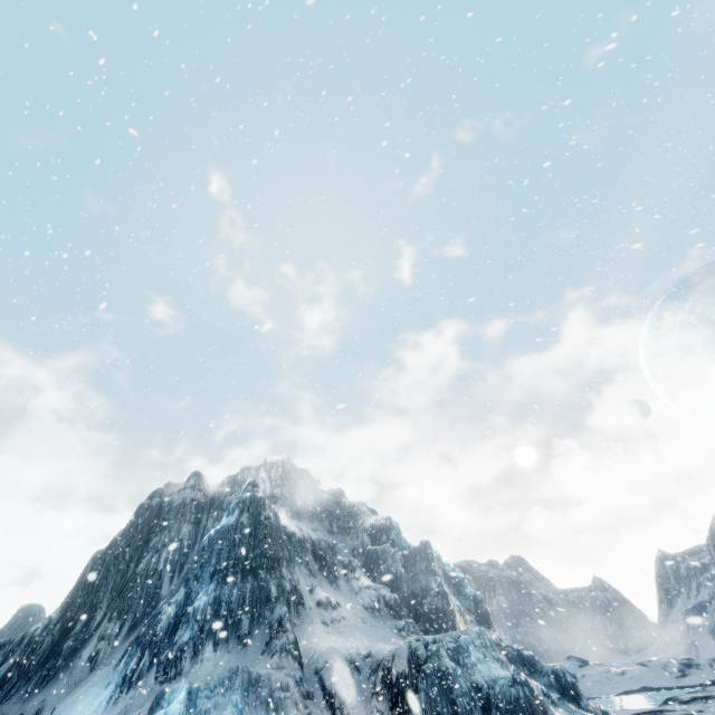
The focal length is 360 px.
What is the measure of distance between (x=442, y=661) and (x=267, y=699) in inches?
329

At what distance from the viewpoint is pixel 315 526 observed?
4269 cm

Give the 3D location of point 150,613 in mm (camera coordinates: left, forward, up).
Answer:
(17463, 30125, -21605)

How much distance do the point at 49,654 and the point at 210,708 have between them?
24483 millimetres

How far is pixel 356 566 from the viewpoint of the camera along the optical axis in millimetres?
35469

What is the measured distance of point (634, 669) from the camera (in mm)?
49469

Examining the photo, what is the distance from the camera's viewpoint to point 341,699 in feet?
55.6

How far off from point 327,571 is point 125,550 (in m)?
20.4

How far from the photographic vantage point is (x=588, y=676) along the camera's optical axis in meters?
51.2

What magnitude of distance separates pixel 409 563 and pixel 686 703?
71.0ft

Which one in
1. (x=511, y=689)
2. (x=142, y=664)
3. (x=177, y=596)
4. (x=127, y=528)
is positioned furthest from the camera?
(x=127, y=528)

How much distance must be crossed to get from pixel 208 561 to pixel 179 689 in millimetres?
13333

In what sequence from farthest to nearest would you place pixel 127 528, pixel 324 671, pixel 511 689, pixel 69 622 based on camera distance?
pixel 127 528, pixel 69 622, pixel 324 671, pixel 511 689

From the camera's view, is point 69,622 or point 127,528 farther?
point 127,528

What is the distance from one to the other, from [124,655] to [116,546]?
13.4 meters

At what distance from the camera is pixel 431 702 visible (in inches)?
631

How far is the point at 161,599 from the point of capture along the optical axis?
31.3 metres

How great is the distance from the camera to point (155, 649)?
22953 millimetres

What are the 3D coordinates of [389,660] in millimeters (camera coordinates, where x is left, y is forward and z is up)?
(-1641, 18422, -15630)

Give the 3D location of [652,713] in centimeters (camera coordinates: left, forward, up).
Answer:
(-1790, 2166, -2155)

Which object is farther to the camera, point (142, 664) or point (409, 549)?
point (409, 549)

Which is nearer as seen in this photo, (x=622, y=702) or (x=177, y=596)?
(x=177, y=596)

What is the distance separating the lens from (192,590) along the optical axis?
26156 millimetres
